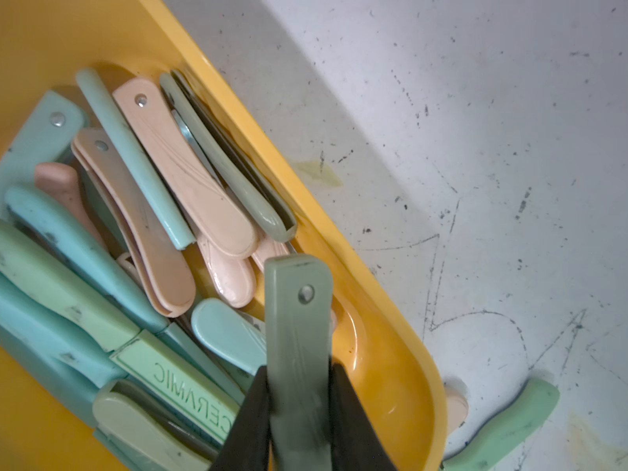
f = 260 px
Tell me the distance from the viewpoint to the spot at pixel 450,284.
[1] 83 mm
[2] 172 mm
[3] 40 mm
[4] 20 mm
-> 2
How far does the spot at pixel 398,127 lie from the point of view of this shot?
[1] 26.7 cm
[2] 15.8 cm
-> 2
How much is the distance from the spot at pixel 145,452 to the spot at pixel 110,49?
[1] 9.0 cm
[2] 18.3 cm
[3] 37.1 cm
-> 2
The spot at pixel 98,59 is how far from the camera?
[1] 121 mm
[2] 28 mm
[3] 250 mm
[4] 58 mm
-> 1
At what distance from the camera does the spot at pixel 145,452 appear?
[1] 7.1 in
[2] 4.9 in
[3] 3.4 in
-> 2
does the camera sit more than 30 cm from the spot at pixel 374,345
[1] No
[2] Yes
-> 1
